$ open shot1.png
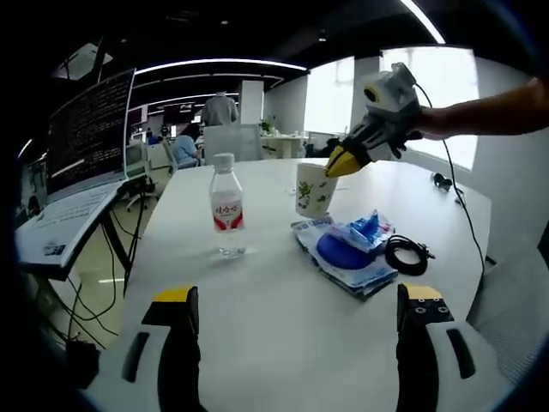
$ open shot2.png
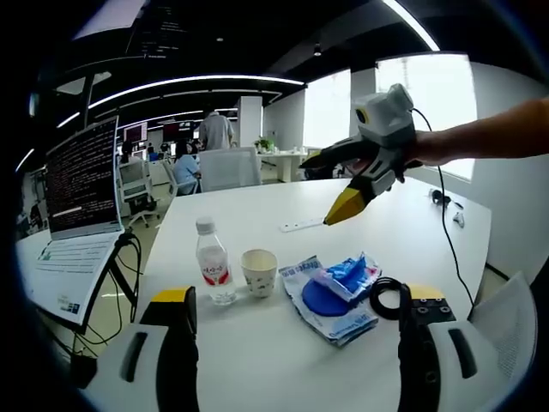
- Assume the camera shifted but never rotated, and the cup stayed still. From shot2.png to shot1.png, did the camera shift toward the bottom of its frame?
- Yes
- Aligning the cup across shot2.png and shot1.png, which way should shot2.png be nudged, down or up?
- Up
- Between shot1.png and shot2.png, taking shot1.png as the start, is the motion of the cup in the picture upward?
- No
